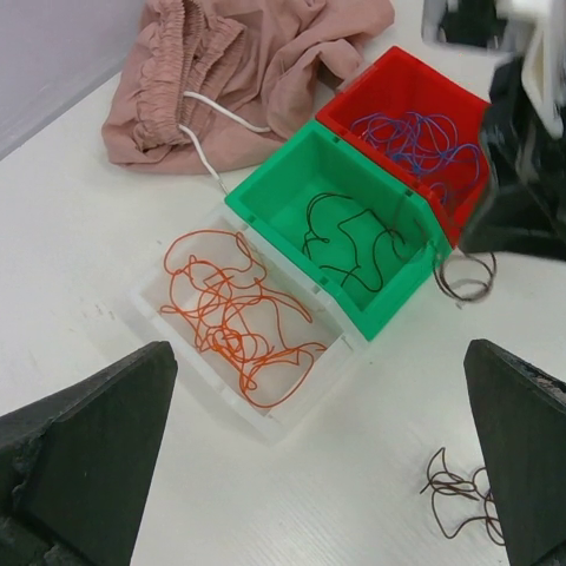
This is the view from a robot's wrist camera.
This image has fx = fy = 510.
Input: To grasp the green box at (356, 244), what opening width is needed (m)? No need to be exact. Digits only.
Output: 0.12
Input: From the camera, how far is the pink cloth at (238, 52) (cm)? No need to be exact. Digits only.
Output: 57
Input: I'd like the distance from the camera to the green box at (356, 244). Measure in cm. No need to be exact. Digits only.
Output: 52
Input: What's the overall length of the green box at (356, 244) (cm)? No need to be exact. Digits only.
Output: 18
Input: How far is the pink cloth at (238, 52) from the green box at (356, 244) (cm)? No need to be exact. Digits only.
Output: 26
